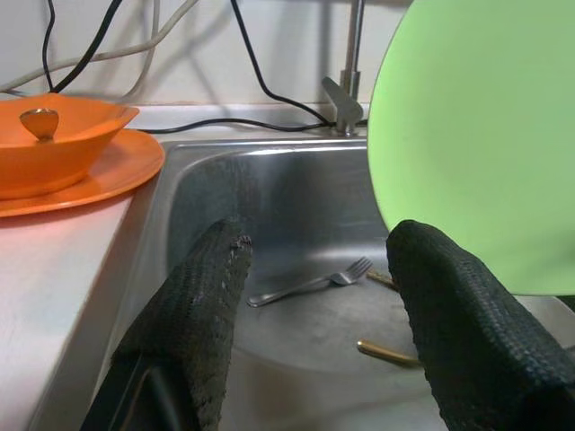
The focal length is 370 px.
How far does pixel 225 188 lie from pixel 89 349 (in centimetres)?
30.0

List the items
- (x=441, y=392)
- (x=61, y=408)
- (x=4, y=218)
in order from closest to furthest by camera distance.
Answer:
(x=441, y=392), (x=61, y=408), (x=4, y=218)

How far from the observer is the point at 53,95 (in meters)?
0.39

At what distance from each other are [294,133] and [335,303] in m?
0.26

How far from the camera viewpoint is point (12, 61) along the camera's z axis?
0.46m

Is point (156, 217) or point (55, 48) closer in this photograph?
point (156, 217)

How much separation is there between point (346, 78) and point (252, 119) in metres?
0.15

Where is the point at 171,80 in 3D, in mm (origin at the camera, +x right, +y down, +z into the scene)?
(-171, -198, 521)

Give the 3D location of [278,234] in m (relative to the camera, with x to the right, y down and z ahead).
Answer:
(-0.014, 0.026, 0.514)

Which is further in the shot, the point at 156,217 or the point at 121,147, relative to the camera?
the point at 121,147

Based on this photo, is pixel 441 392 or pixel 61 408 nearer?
pixel 441 392

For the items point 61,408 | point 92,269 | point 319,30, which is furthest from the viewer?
point 319,30

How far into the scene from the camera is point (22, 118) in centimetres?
21.8

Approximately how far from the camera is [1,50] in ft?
1.49

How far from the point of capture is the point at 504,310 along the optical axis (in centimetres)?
6.2

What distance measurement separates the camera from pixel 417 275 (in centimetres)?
8.5

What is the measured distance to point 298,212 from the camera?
51.2 centimetres

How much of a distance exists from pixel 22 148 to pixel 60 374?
0.560ft

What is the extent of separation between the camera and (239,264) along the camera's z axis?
0.09m

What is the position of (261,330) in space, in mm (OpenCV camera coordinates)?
(-33, 139, 440)

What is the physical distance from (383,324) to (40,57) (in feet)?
1.82

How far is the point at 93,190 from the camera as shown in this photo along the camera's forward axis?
1.037 feet

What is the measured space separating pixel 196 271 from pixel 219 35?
0.52m
